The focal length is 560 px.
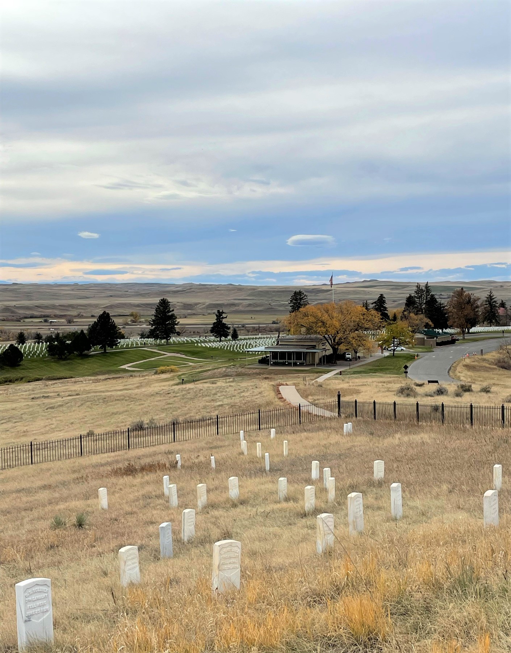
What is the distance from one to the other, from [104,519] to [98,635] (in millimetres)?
9297

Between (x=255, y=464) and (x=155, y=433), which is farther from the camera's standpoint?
(x=155, y=433)

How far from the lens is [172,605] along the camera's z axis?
6320mm

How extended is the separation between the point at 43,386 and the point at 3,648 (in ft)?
227

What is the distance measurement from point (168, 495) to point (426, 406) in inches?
731

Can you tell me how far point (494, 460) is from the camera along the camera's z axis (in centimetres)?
1750

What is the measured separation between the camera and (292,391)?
47.2 meters

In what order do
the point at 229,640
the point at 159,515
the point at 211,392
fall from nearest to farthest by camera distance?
the point at 229,640, the point at 159,515, the point at 211,392

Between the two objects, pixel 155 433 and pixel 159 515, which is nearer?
pixel 159 515

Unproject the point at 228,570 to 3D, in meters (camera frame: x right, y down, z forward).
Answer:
(-0.33, 2.99, 6.83)

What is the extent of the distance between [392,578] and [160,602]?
8.86 ft

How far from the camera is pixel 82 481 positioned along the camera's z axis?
2166 cm

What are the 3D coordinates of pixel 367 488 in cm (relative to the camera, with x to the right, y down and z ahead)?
(301, 434, 1496)

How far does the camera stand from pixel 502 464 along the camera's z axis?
17.0 metres

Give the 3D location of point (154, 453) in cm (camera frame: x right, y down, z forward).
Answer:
(-486, 607, 2673)

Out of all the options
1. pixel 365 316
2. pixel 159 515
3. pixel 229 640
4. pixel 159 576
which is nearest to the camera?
pixel 229 640

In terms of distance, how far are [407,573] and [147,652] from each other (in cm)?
306

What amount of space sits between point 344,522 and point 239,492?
503cm

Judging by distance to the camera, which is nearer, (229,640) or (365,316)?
(229,640)

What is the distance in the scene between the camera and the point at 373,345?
78500 millimetres

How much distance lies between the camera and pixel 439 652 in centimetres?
463

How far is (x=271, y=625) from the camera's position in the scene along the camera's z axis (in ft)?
17.4

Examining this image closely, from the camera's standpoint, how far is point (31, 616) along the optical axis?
578 cm
